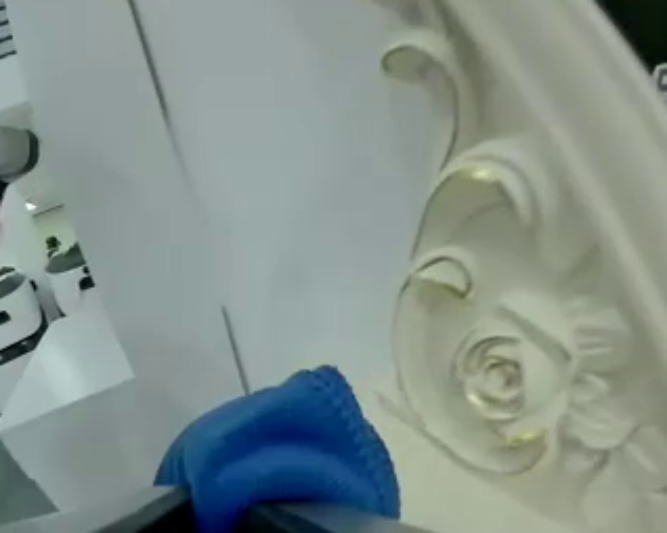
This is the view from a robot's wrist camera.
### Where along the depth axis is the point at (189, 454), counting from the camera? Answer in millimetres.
approximately 80 mm

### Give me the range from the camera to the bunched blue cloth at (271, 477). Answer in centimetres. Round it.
approximately 8 cm

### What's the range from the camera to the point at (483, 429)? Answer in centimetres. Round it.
approximately 19 cm

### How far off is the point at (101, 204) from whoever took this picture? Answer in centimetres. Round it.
approximately 51 cm

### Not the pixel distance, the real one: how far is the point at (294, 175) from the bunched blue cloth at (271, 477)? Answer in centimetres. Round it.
approximately 31 cm

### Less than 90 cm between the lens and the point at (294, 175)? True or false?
true

